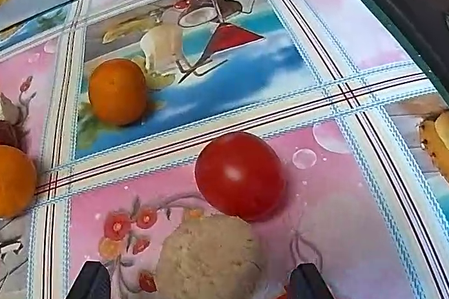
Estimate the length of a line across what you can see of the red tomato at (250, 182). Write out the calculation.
Real size ≈ 3.2 cm
Opposite edges: (204, 148), (278, 203)
Size in pixels = √((278 - 204)² + (203 - 148)²) = 92 px
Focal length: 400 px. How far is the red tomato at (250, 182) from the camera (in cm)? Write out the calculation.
Distance = focal length · real size / size in pixels = 400 · 3.2 / 92 = 13.9 cm
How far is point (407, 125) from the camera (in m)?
0.148
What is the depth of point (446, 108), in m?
0.148
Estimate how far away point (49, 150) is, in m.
0.200
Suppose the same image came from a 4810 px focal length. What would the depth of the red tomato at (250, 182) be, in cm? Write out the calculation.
Distance = focal length · real size / size in pixels = 4810 · 3.2 / 92 = 167.3 cm
